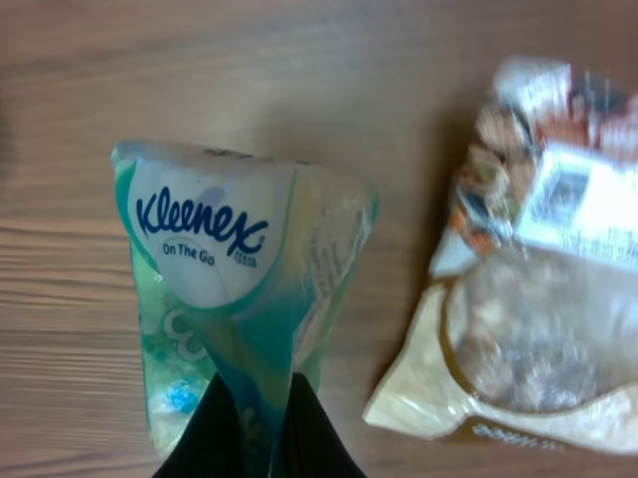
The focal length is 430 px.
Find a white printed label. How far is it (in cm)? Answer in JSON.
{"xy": [601, 210], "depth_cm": 16.5}
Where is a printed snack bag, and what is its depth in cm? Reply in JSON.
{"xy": [550, 359], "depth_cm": 20.6}
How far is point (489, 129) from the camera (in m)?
0.17
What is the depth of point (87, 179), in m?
0.25
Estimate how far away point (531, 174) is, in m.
0.17
